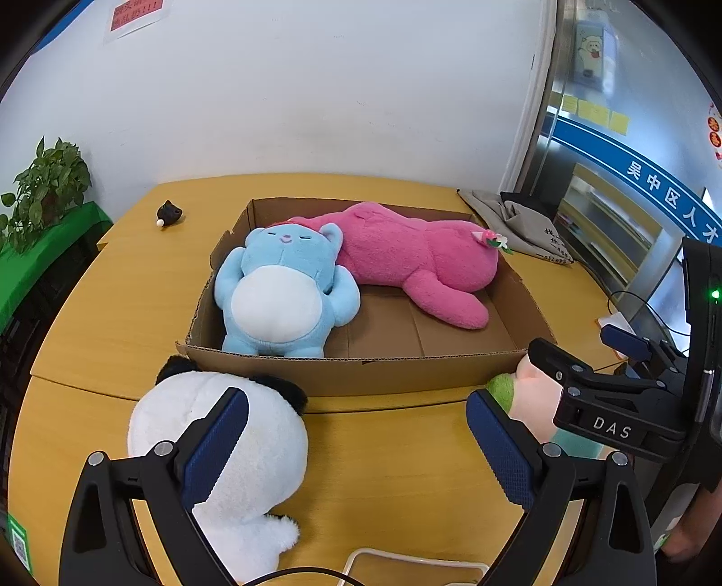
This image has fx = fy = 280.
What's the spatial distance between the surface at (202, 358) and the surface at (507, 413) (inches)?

Close to 12.5in.

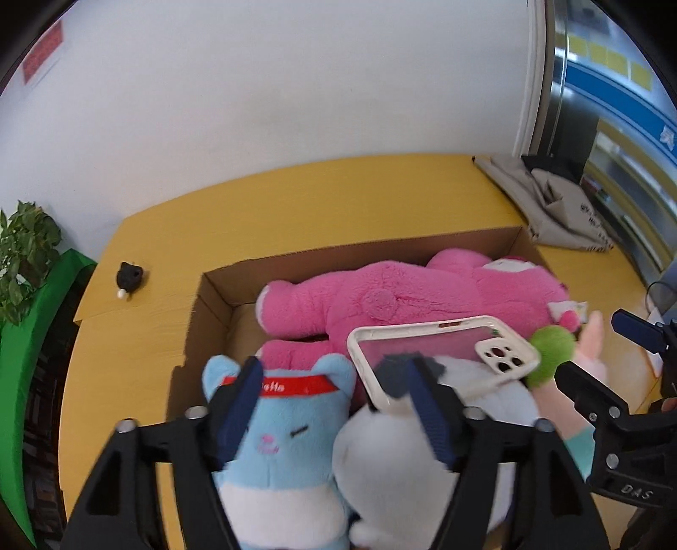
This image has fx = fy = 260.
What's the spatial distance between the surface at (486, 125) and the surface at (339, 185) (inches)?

Close to 20.3in.

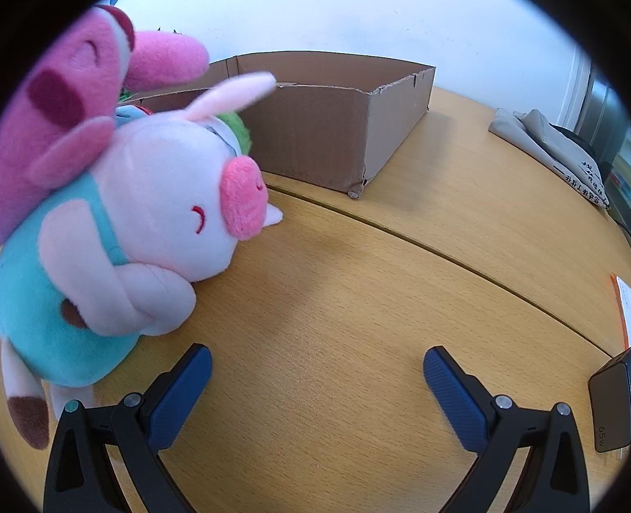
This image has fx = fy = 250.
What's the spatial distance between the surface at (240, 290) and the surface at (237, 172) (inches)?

Close to 2.6in.

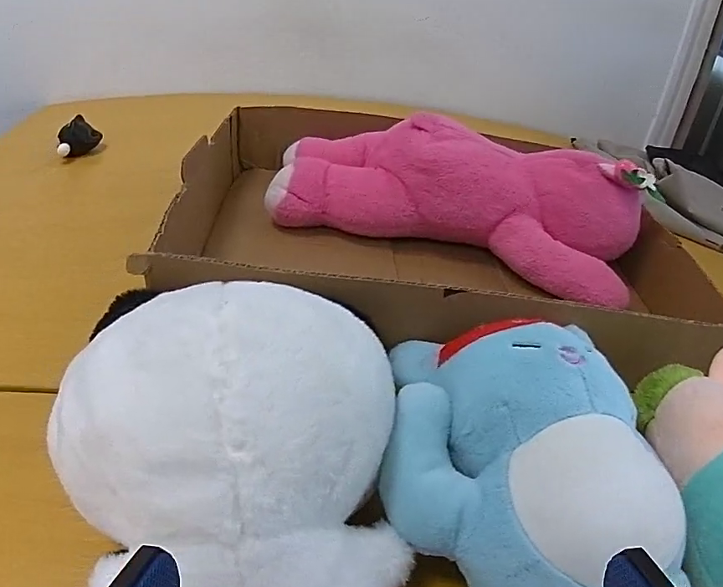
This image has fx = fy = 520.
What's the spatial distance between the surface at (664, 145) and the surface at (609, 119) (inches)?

Close to 6.7in.

